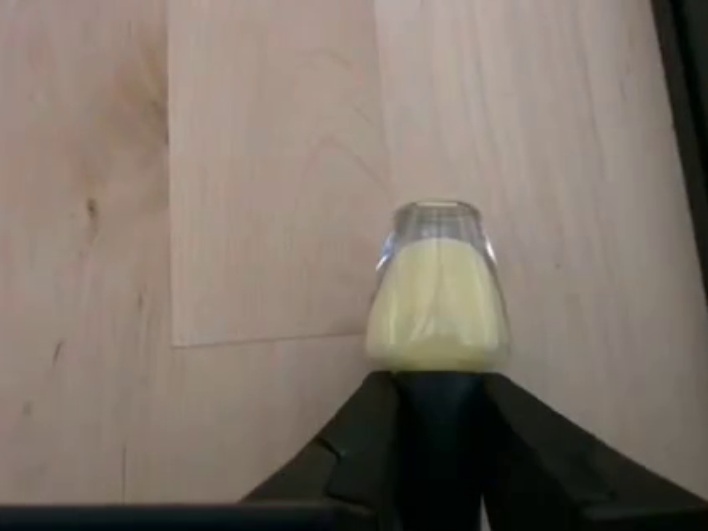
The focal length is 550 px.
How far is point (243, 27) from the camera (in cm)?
9.3
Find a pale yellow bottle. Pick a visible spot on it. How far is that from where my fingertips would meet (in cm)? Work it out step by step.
Where the fingertips would meet: at (431, 391), depth: about 10.9 cm
Pale yellow bottle: at (437, 316), depth: about 8.7 cm
Forward = object depth - fingertip depth = 8.7 - 10.9 = -2.2 cm
Right of the fingertips: about -0.1 cm
Down from the fingertips: about -1.6 cm
Distance = sqrt(forward^2 + right^2 + down^2) = sqrt((-2.2)^2 + (-0.1)^2 + (-1.6)^2) = 2.7 cm
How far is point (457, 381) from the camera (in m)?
0.086
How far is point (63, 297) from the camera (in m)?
0.086
